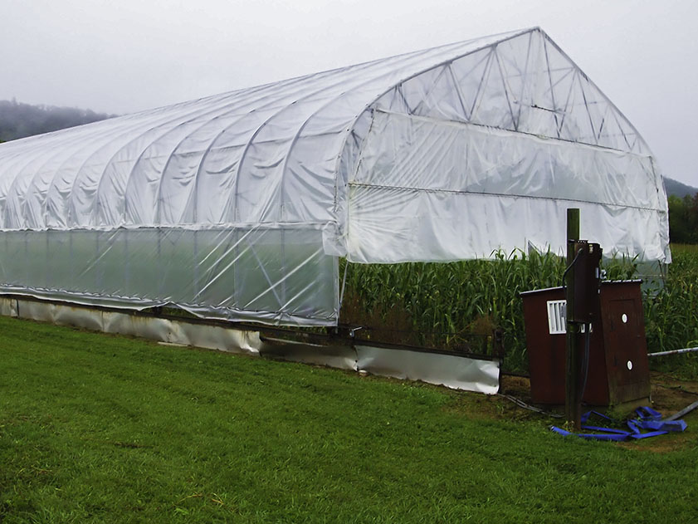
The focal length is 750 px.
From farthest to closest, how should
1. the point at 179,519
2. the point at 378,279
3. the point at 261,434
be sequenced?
the point at 378,279 > the point at 261,434 > the point at 179,519

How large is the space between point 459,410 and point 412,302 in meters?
2.84

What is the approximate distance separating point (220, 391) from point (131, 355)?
9.33ft

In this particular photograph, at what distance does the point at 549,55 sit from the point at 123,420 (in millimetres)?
9980

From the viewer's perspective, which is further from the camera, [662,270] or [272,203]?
[662,270]

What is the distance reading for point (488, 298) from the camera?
918cm

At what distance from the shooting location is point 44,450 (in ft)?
17.6

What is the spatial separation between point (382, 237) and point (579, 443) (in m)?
4.78

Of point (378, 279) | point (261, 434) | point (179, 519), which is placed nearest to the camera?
point (179, 519)

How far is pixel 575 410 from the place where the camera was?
622 centimetres

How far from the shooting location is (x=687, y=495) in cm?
474

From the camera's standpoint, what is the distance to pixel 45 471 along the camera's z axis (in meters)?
4.87

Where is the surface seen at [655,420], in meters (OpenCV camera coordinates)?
(2.59, 1.35, 6.51)

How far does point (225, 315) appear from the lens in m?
10.8

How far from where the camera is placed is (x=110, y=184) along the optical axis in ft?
43.6

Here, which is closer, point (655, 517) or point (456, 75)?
point (655, 517)

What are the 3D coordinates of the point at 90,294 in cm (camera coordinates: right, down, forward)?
(-476, 59, 1345)

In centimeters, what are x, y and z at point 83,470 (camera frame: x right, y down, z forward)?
(-180, 141, 495)

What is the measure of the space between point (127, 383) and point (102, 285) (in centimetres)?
570

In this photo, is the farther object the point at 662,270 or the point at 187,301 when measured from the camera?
the point at 662,270

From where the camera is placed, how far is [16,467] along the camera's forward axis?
16.2 ft

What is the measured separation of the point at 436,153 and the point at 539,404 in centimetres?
520

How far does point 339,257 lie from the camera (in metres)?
9.50
